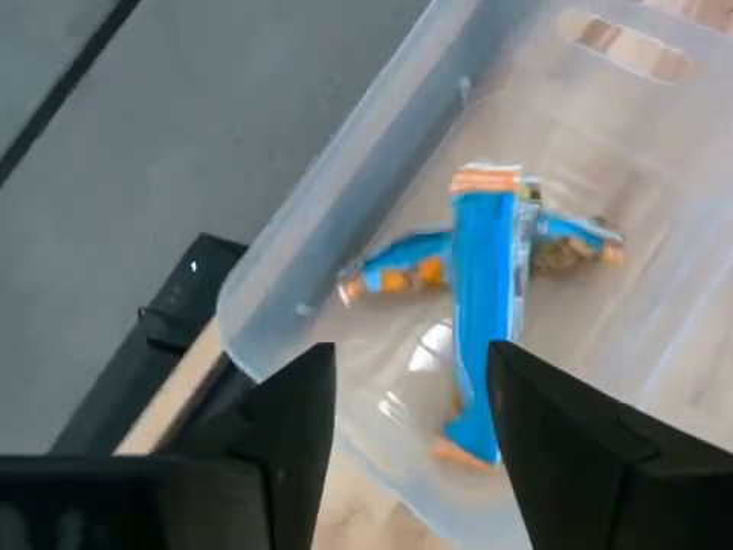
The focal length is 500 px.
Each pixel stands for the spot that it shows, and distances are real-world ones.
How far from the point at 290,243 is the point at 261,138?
1.200 metres

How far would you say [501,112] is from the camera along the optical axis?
0.267 m

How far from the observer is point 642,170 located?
245 mm

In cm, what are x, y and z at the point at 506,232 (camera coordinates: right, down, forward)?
(5.9, -1.8, 20.8)

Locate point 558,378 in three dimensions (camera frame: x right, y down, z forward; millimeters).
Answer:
(33, 18, 84)

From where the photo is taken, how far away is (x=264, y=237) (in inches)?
7.97

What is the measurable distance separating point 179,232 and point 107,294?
0.840 ft

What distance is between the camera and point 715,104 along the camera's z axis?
0.805 feet

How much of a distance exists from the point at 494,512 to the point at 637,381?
8.9 cm

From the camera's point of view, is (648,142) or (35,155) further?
(35,155)

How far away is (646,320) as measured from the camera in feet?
0.752

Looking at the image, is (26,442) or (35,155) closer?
(26,442)

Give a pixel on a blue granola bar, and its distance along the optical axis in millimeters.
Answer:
[484,298], 210 millimeters

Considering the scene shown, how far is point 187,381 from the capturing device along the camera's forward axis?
257mm

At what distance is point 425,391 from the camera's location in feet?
0.798

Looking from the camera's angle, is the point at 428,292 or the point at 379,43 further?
the point at 379,43

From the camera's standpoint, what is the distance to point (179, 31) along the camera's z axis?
150.2 cm

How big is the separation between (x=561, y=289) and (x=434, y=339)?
0.066m
